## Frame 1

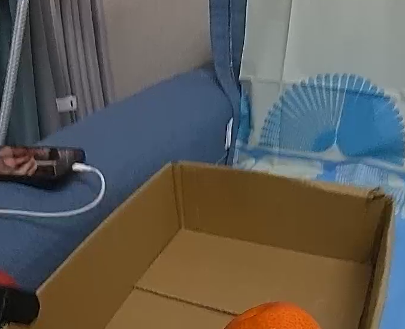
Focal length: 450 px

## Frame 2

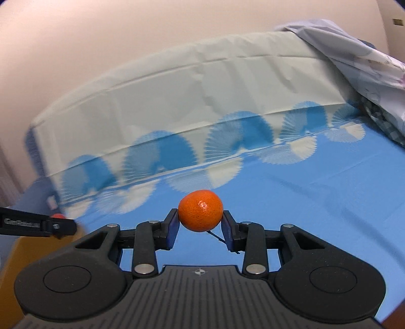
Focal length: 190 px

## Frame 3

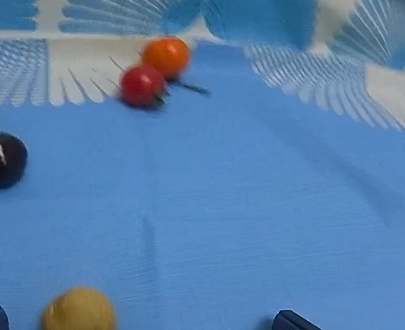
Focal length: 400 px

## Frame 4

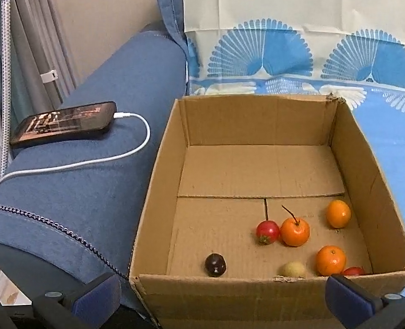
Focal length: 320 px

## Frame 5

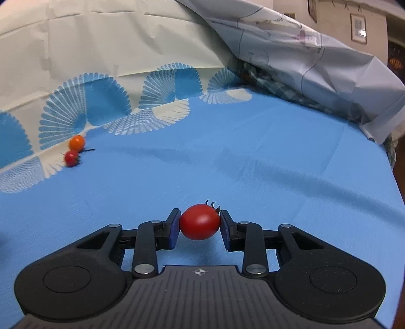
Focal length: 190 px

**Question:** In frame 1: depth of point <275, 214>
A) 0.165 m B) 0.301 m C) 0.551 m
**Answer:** C) 0.551 m

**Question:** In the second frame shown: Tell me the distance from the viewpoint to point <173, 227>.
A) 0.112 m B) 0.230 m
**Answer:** A) 0.112 m

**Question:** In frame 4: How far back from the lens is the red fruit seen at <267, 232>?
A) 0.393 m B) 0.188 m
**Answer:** A) 0.393 m

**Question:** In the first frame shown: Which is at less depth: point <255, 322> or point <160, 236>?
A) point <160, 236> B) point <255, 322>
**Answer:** B) point <255, 322>

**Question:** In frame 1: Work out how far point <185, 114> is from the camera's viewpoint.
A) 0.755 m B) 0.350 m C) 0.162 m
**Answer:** A) 0.755 m

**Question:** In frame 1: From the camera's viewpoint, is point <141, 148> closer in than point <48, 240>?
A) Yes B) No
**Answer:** B) No

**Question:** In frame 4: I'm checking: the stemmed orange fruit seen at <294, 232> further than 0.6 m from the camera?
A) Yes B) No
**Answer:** B) No

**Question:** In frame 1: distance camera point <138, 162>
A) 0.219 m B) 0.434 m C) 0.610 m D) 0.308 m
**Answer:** C) 0.610 m

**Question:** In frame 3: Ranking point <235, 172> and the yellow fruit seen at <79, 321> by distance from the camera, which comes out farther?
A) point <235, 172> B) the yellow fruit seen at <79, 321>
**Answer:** A) point <235, 172>

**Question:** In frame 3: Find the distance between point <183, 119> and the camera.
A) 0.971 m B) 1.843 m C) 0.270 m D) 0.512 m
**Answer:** C) 0.270 m

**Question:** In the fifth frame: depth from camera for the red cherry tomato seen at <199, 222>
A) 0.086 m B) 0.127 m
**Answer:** B) 0.127 m

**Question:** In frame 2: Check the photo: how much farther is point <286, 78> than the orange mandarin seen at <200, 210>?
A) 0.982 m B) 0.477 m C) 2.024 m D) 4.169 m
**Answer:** B) 0.477 m

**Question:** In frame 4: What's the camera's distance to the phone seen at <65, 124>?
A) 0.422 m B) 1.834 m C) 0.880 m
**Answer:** A) 0.422 m

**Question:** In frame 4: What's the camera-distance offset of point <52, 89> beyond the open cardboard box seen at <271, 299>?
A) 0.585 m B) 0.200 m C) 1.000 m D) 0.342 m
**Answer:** A) 0.585 m

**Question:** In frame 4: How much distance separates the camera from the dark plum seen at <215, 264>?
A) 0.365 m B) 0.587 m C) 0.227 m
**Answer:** A) 0.365 m

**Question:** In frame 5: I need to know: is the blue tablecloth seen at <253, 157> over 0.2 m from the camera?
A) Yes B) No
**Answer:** A) Yes

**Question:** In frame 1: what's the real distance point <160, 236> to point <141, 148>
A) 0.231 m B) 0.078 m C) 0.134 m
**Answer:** C) 0.134 m

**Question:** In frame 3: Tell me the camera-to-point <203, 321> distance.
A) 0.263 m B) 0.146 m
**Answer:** B) 0.146 m

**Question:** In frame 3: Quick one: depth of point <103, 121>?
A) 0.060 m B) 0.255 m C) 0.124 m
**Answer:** B) 0.255 m

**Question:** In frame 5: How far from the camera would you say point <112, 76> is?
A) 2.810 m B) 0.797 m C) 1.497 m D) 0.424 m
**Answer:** D) 0.424 m

